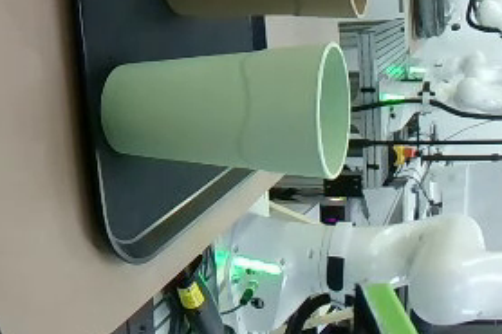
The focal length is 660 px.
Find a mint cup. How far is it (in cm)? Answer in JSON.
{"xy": [230, 107], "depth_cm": 40.2}
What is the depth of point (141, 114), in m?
0.435
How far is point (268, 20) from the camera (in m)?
0.789
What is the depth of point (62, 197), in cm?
41.8
